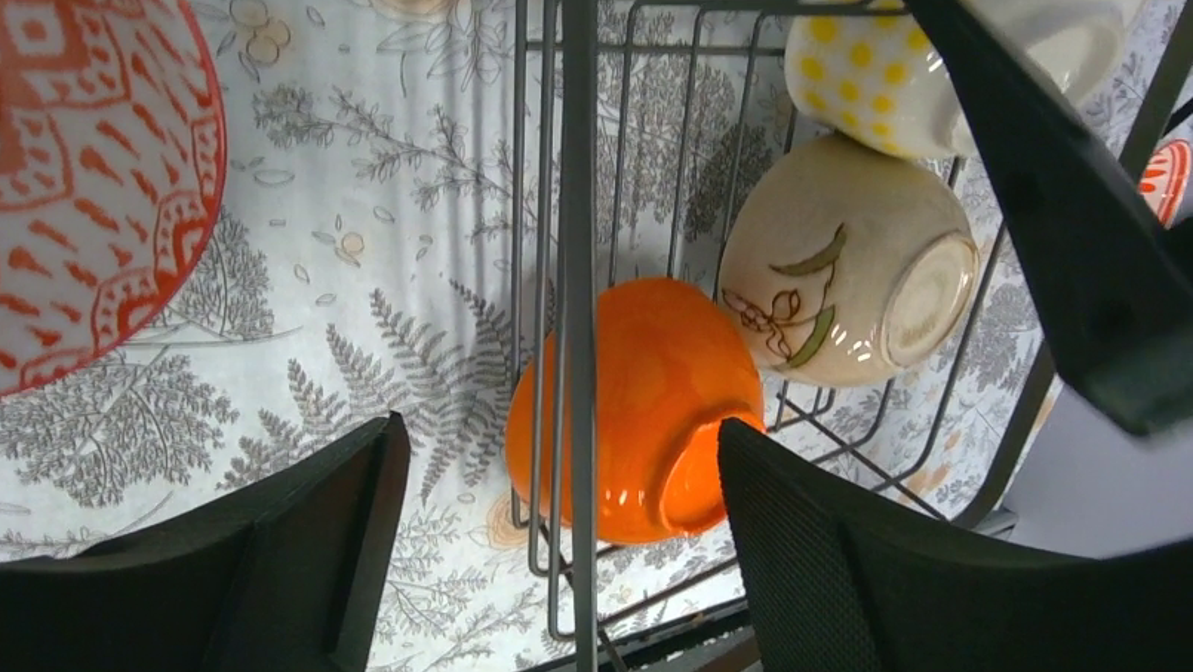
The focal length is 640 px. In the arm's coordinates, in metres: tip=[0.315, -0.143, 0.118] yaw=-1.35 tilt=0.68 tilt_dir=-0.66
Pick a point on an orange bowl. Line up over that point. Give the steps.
Orange bowl: at (635, 405)
Spot straight below the gripper: (403, 283)
Error right in the picture ≈ 0.053 m
Error up in the picture ≈ -0.031 m
Picture right, in the arm's axes = (cos(yaw), sin(yaw)) = (cos(-1.35), sin(-1.35)) = (0.219, -0.976)
Picture up, in the arm's axes = (-sin(yaw), cos(yaw)) = (0.976, 0.219)
Move = error right × picture right + error up × picture up = 0.053 × (0.219, -0.976) + (-0.031) × (0.976, 0.219) = (-0.019, -0.059) m
Goal = tip + move = (0.315, -0.143) + (-0.019, -0.059) = (0.296, -0.202) m
Distance to move = √((-0.019)² + (-0.059)²) = 0.062 m
Lined up to begin with (within 0.02 m)? 0.062 ≥ 0.02, so no
